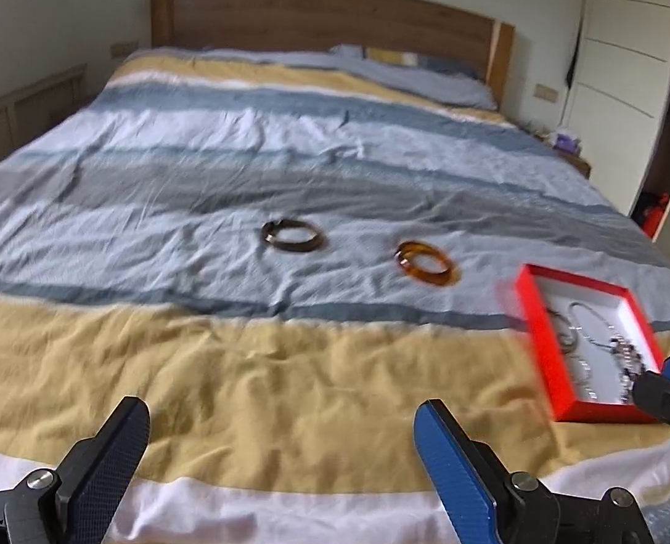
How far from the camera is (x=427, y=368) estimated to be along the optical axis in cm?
32.8

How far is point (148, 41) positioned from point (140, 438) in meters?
2.15

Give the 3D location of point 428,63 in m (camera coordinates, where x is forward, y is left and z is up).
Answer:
(1.604, -0.476, 1.002)

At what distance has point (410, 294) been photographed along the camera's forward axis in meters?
0.41

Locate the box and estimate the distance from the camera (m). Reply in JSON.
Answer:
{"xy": [582, 415], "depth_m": 0.293}

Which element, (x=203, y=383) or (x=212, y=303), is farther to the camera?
(x=212, y=303)

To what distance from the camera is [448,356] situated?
0.34 m

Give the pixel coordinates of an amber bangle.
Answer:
(428,262)

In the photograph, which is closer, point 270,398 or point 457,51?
point 270,398

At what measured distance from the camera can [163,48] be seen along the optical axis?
1351 millimetres

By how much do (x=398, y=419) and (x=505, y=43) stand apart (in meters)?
2.05

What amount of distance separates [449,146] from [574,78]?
1.61 metres

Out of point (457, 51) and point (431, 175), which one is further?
point (457, 51)

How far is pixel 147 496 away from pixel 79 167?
0.62 m

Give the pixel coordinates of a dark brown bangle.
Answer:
(292, 236)

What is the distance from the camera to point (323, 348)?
33.2 cm

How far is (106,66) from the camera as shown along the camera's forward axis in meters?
1.61

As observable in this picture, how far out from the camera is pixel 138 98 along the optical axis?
1022mm

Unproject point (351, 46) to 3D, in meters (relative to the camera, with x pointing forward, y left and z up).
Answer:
(1.605, -0.111, 1.088)

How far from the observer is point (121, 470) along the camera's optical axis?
3.11 inches
